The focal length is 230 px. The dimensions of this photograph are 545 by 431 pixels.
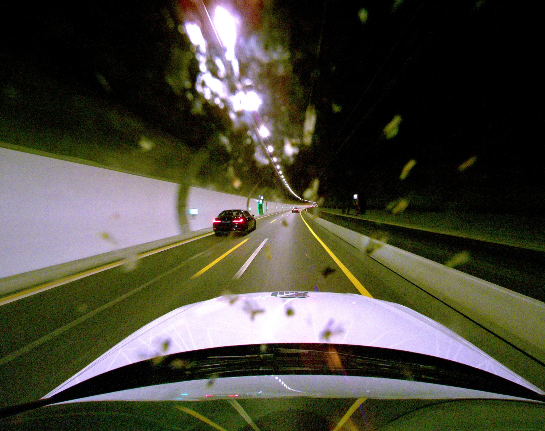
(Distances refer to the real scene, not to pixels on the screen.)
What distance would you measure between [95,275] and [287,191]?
237ft

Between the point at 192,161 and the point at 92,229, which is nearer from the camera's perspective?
the point at 92,229

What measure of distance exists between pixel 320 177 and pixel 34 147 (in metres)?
42.5

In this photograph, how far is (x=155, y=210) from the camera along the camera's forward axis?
39.1 feet

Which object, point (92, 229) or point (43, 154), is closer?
point (43, 154)

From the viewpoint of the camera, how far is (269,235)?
12.1 meters

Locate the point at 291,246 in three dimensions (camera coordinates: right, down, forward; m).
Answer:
(0.77, 1.17, 8.80)

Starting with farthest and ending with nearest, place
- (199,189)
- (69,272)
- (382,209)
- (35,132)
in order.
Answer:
(382,209) → (199,189) → (35,132) → (69,272)

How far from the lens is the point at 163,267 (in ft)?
20.0

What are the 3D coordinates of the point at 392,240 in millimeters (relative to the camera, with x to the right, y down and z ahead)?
(5288, 1076, 9665)

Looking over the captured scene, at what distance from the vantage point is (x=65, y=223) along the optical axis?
7309 millimetres

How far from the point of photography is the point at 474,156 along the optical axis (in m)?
10.7

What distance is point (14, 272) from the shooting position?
5897 millimetres

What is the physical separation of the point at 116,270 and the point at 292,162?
2899 centimetres

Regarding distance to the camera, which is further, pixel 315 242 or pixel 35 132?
pixel 315 242

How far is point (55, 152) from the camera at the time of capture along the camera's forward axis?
263 inches

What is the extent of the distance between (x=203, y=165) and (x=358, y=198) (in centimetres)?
2238

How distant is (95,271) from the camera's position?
5.85m

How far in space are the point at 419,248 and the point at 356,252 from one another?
8.22 ft

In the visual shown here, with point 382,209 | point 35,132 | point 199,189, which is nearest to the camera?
point 35,132

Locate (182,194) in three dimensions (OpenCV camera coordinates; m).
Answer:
(-5.60, -1.36, 14.55)

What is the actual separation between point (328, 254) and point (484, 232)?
9.08 meters

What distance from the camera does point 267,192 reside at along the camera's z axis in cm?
4816
